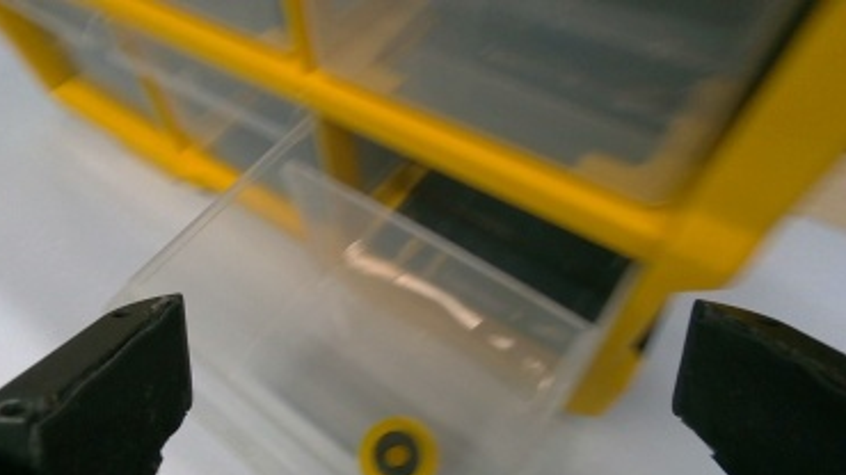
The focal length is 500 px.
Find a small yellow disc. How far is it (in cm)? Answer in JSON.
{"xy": [401, 451], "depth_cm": 18.6}
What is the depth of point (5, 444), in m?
0.054
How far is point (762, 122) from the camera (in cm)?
9.0
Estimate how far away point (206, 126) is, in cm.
25.7
